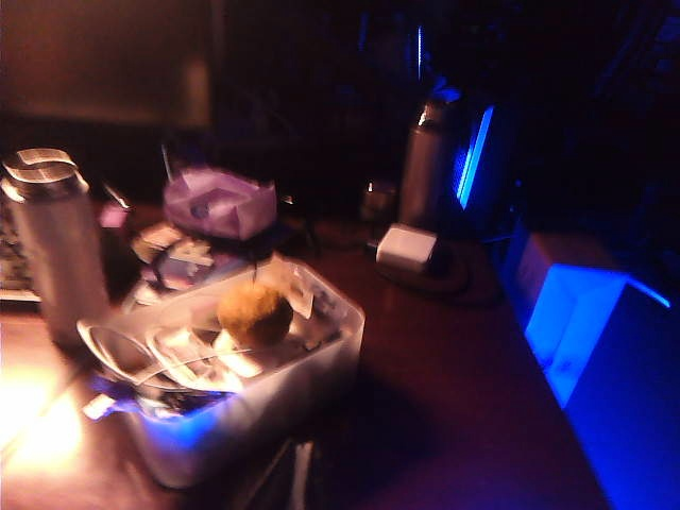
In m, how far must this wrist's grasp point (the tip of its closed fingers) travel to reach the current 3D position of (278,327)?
0.36

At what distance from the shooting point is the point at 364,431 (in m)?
0.47

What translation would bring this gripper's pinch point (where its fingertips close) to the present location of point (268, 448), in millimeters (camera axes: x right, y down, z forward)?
(-65, 140, 352)

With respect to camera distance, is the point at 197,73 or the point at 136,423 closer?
the point at 136,423

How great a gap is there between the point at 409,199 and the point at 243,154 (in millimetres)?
400

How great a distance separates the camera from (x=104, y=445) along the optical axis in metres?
0.43

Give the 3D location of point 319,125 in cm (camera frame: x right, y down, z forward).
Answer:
(-6.4, -28.1, 103.9)

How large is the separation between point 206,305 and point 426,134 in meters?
0.42

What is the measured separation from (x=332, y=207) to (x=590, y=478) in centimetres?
57.0

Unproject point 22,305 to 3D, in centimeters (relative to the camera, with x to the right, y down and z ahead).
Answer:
(-38.5, 5.8, 57.2)

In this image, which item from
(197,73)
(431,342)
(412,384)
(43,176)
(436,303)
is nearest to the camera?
(43,176)

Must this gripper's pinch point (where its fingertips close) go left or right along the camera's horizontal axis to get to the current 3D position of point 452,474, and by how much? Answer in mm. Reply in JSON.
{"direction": "right", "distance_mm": 103}

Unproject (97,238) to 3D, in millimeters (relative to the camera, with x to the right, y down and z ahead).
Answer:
(-262, -19, 505)

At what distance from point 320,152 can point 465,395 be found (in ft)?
2.19

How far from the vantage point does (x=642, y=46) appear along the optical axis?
7.676 ft

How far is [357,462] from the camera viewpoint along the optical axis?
444 millimetres

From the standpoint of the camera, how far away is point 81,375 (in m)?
0.50

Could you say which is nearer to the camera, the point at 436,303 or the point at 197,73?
the point at 436,303

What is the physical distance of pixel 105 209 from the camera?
0.72m

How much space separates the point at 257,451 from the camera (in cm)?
44.2

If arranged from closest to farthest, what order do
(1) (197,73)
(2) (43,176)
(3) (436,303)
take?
(2) (43,176) → (3) (436,303) → (1) (197,73)

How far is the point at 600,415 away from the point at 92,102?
1.51 metres

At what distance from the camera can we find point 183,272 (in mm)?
646

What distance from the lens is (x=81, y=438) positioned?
436 millimetres

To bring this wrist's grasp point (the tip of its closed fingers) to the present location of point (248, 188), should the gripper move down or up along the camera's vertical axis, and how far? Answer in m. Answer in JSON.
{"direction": "up", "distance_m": 0.136}

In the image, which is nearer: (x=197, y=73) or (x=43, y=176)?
(x=43, y=176)

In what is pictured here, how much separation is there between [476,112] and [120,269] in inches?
30.90
